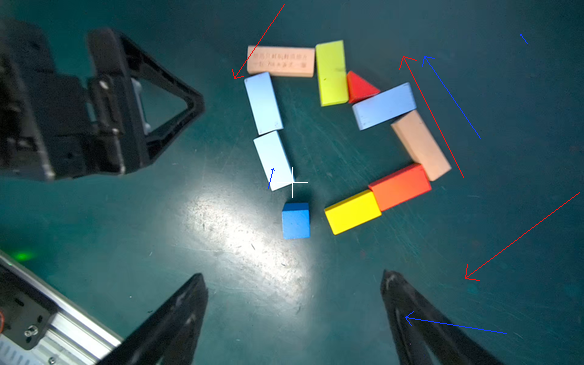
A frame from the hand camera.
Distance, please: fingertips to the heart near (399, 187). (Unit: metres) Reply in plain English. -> Straight-line range from the fingertips to the heart near (399, 187): 0.181 m.
